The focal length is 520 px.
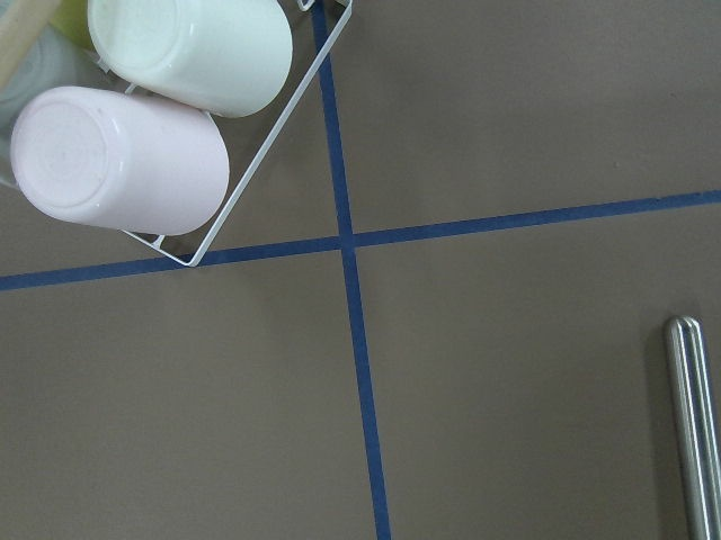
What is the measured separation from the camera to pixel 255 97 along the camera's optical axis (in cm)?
28.8

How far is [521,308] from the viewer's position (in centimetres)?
38.2

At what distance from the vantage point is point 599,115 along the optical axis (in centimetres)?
39.1

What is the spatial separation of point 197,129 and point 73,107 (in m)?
0.065

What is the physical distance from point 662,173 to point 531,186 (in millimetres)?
100

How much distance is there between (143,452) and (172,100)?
0.801 feet

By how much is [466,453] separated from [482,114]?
0.248 metres

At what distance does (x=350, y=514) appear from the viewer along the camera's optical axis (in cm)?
37.0

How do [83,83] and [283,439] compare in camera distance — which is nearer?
[83,83]

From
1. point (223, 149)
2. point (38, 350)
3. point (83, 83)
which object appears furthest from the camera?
point (38, 350)

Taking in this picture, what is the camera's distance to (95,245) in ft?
1.232

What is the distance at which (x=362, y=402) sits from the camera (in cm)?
37.5

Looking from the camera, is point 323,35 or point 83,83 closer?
point 83,83

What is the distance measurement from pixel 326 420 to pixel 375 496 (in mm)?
64

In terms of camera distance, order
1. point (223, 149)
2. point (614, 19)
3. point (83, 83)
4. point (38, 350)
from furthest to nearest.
1. point (614, 19)
2. point (38, 350)
3. point (223, 149)
4. point (83, 83)

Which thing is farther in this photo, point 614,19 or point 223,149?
point 614,19

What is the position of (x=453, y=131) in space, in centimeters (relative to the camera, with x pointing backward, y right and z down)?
(-38.8, 6.8, -10.5)

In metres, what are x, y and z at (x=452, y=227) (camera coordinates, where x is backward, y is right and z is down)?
(-0.384, 0.067, -0.033)

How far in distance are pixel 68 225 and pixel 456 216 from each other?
0.281 meters

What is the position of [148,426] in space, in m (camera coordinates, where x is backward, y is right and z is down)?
(-0.370, -0.150, 0.109)

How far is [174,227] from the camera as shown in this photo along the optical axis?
27.8 centimetres

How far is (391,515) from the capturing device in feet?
1.217

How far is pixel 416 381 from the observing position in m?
0.377
